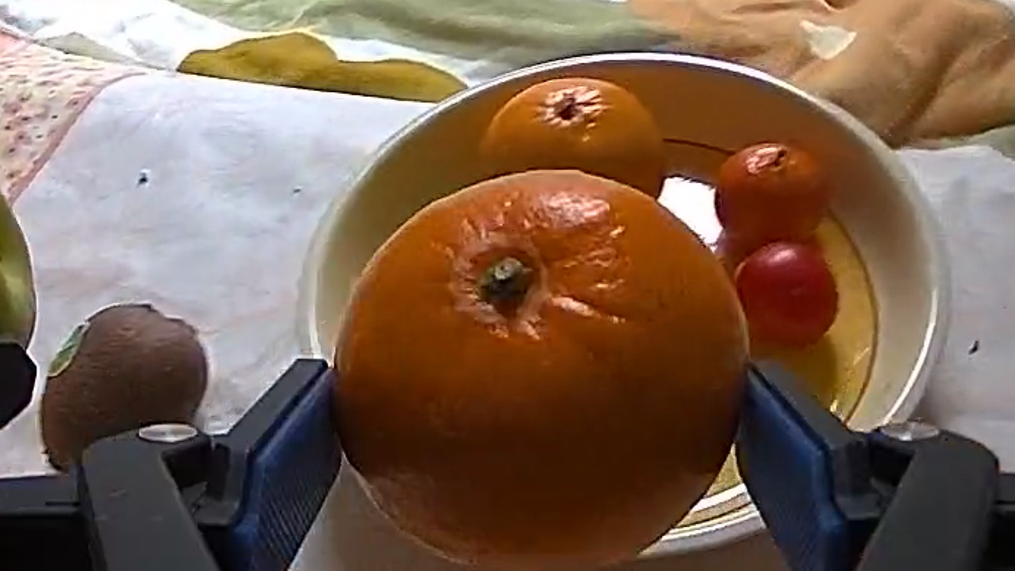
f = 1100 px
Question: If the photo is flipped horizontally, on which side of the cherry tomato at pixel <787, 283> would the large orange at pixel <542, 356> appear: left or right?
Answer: Right.

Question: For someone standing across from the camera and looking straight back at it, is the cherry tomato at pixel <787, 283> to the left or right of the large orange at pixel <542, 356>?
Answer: Left.

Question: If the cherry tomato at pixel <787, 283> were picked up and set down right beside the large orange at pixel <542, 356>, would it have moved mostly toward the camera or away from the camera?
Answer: Toward the camera.

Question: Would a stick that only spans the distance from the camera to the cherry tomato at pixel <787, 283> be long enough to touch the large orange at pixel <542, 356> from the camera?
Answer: Yes.

